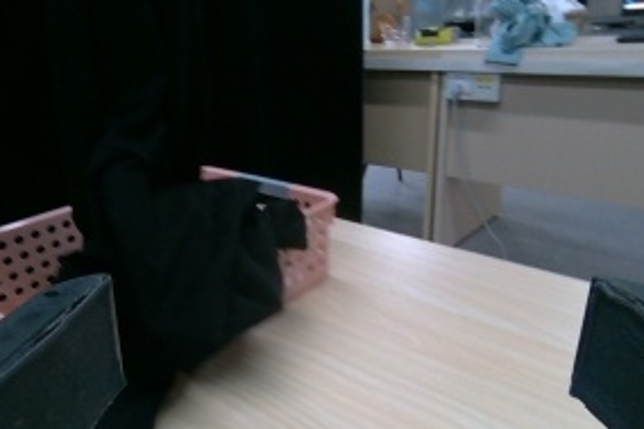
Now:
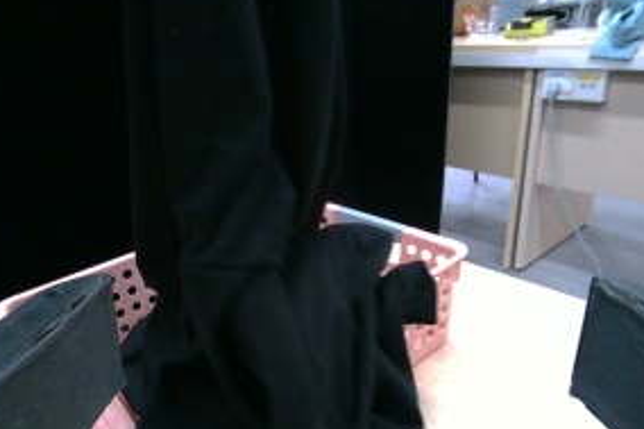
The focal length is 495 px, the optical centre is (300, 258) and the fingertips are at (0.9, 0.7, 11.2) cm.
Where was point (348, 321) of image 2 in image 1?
[208, 222]
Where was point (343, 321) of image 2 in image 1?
[203, 221]
